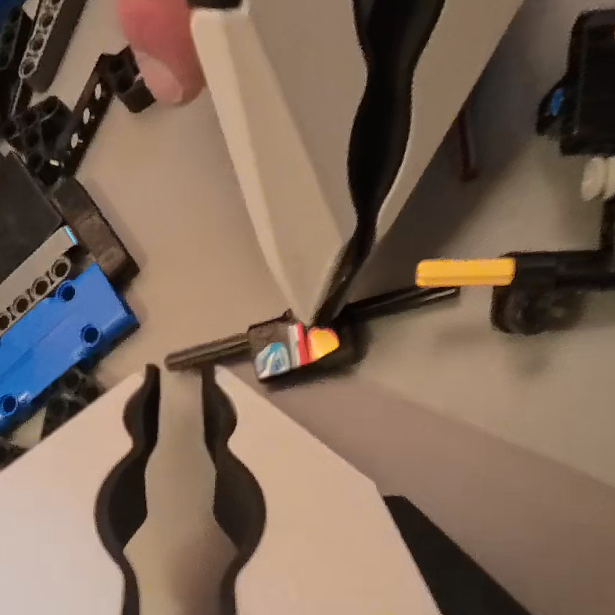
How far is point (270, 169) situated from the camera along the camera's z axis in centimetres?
11.7

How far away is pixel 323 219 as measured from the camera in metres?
0.124

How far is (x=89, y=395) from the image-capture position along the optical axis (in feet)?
0.528

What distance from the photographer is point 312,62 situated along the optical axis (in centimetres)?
11.0

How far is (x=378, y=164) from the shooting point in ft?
0.431
